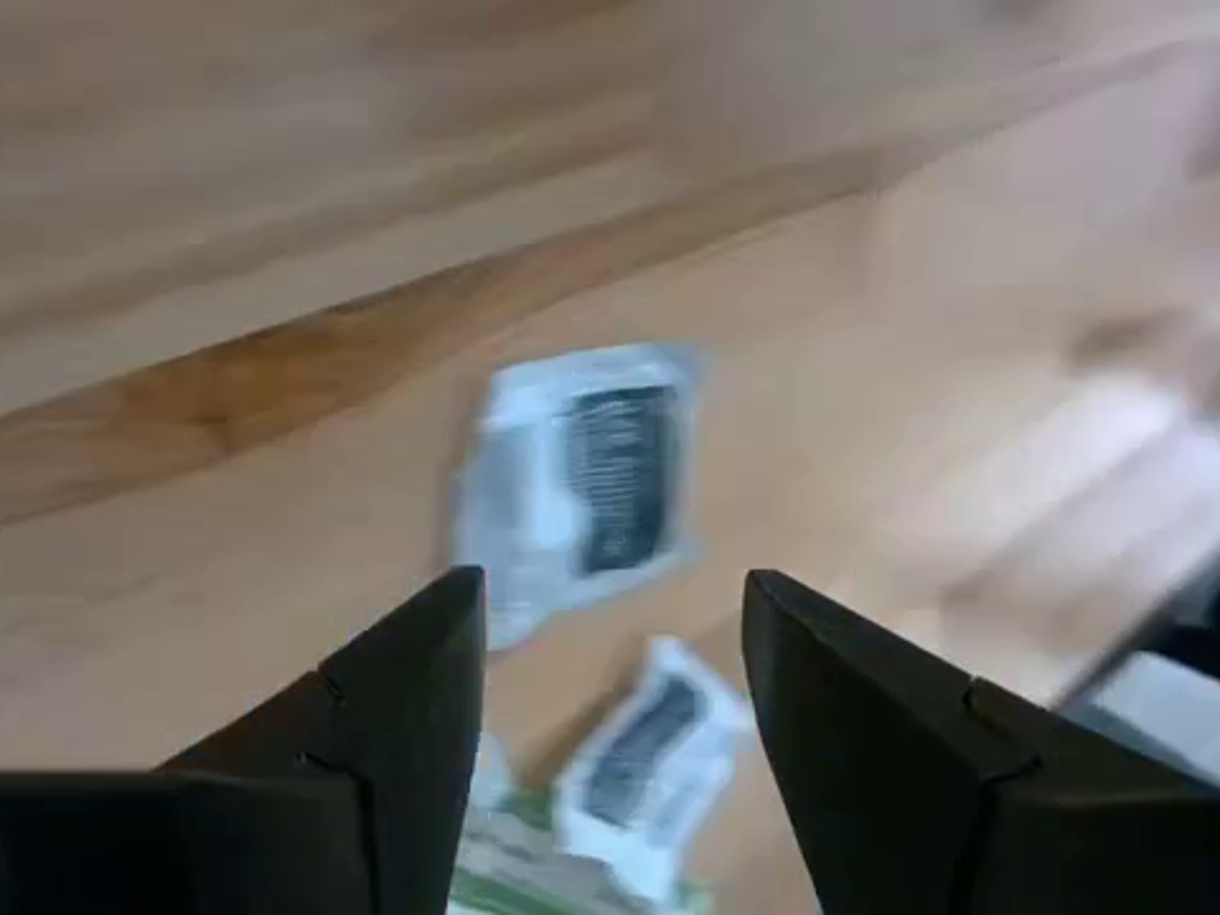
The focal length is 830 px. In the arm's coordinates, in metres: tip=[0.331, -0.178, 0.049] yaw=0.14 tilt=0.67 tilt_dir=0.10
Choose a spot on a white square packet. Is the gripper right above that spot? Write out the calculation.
White square packet: at (583, 484)
Where the gripper would land: (454, 512)
Error right in the picture ≈ 0.025 m
Error up in the picture ≈ -0.001 m
Picture right, in the arm's axes = (cos(yaw), sin(yaw)) = (cos(0.14), sin(0.14)) = (0.990, 0.140)
Picture up, in the arm's axes = (-sin(yaw), cos(yaw)) = (-0.140, 0.990)
Move = error right × picture right + error up × picture up = 0.025 × (0.990, 0.140) + (-0.001) × (-0.140, 0.990) = (0.025, 0.003) m
New position = tip + move = (0.331, -0.178) + (0.025, 0.003) = (0.356, -0.175) m
Length of the move = √(0.025² + 0.003²) = 0.025 m
Lined up (within 0.02 m)? 0.025 ≥ 0.02, so no
